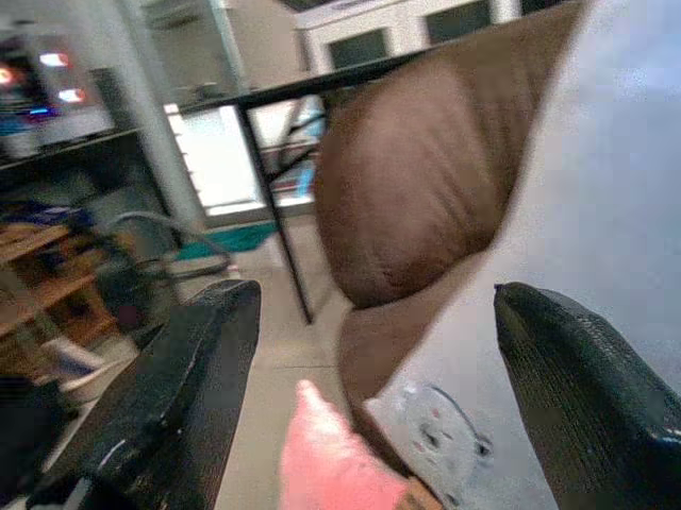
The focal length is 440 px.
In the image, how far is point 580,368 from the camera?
0.069 m

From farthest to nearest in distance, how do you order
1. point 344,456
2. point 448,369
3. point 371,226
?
1. point 371,226
2. point 344,456
3. point 448,369

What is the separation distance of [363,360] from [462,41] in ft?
1.921

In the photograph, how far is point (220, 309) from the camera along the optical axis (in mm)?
79

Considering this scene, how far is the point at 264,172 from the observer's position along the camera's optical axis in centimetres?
112.4

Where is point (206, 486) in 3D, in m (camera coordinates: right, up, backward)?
(-0.023, -0.038, -0.071)

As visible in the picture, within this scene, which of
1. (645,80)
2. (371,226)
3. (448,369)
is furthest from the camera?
(371,226)

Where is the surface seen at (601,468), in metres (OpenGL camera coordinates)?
(0.038, -0.032, -0.064)

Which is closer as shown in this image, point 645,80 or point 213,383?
point 213,383

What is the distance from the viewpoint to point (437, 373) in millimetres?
318

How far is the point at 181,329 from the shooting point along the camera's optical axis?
0.075m

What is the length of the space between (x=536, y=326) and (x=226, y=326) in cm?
5.8

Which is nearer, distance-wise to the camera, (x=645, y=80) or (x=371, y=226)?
(x=645, y=80)

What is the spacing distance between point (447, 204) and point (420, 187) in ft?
0.197

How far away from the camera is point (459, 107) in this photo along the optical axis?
2.296ft

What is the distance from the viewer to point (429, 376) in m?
0.326

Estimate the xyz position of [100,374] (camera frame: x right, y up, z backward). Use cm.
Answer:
(-69.5, -33.9, -121.7)

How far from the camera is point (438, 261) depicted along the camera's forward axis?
2.214ft

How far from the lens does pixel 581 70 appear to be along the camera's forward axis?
26.2cm

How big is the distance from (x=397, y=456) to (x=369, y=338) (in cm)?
16.3

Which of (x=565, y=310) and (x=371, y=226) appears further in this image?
(x=371, y=226)
